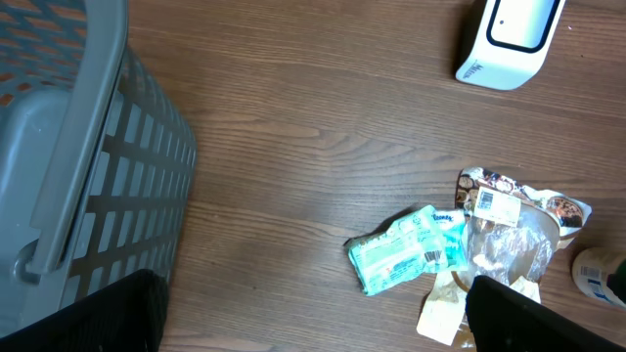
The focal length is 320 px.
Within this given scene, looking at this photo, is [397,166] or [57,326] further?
[397,166]

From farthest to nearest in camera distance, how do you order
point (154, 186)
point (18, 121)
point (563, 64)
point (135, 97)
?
1. point (563, 64)
2. point (18, 121)
3. point (154, 186)
4. point (135, 97)

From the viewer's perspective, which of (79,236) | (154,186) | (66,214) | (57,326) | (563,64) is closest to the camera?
(57,326)

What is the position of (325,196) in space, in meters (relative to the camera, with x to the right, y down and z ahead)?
(0.014, 0.025, 0.419)

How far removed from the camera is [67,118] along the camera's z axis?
0.477 feet

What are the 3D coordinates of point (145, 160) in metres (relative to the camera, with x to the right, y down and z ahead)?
(-0.128, -0.012, 0.238)

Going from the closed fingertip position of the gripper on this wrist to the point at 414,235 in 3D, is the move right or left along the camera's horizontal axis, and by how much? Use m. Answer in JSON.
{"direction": "right", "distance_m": 0.121}

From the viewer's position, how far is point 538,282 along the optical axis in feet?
1.245

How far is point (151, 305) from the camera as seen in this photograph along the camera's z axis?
9.1 centimetres

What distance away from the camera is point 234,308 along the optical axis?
0.402 meters

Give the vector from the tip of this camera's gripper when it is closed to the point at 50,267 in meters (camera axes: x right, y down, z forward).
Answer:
(-0.119, 0.008, 0.048)

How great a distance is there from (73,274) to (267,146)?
275 mm

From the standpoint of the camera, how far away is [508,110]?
43.9cm

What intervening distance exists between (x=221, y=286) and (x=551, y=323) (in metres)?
0.393

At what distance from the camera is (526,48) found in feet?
1.239

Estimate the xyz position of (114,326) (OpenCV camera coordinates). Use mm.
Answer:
(-48, 36, 76)

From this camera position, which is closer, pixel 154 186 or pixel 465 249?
pixel 154 186

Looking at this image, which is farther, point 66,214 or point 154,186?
point 154,186

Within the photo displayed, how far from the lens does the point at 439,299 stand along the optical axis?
40.4 centimetres

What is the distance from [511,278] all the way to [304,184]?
0.280 meters

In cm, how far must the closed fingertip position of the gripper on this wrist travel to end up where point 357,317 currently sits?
34.8

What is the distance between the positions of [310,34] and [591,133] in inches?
16.40

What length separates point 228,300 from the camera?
40.2 cm

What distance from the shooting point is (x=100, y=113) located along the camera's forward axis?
0.147 meters

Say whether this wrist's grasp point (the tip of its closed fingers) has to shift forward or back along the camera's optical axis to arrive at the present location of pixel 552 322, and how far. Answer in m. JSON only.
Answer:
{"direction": "back", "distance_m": 0.029}

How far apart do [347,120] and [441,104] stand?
133mm

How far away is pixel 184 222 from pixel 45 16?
0.825 ft
